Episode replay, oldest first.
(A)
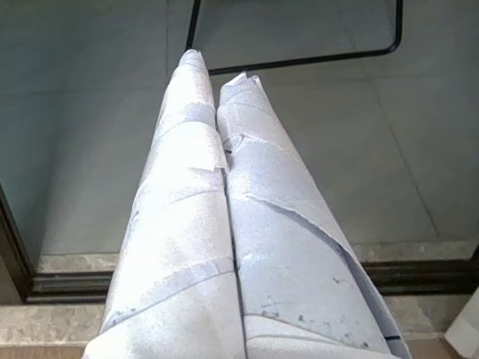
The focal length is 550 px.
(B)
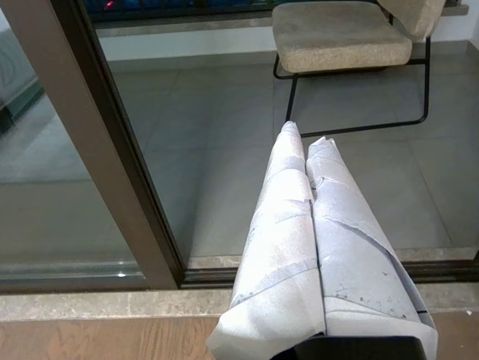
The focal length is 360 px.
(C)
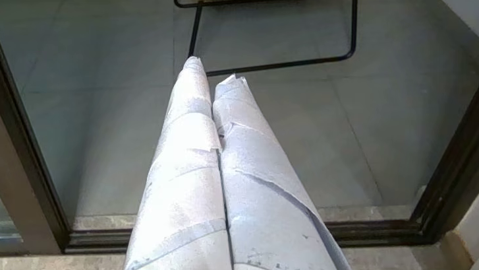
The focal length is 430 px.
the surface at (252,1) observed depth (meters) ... 2.06
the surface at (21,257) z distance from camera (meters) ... 1.04
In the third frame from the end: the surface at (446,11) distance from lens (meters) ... 1.92
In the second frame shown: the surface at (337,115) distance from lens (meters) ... 1.75
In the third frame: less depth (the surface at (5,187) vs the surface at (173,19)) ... surface at (5,187)
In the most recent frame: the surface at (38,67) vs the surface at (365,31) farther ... surface at (365,31)
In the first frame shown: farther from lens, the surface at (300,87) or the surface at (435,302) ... surface at (300,87)
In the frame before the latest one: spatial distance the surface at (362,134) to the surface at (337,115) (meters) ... 0.19
